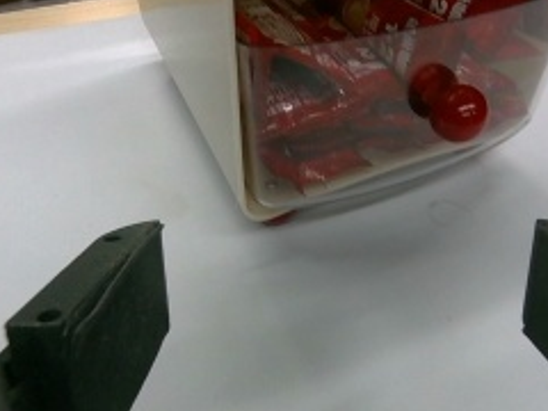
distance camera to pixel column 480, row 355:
0.151 meters
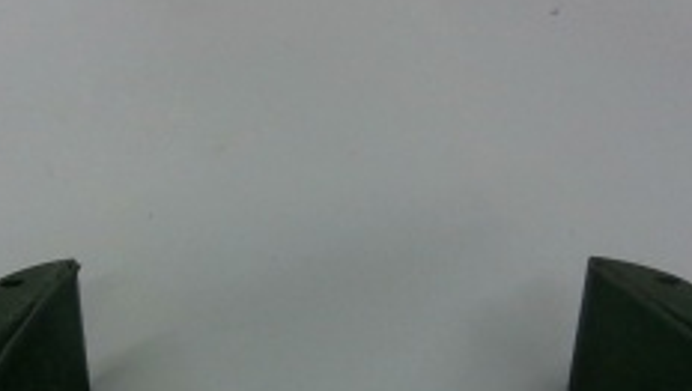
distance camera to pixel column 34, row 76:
0.151 meters
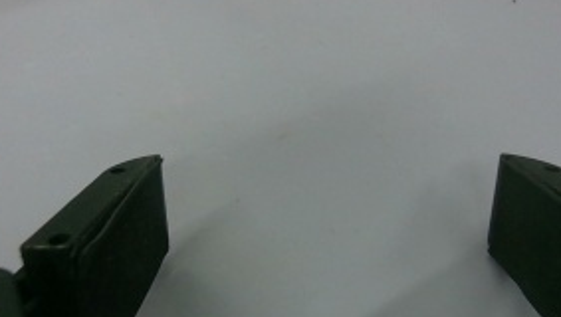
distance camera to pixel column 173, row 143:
0.126 meters
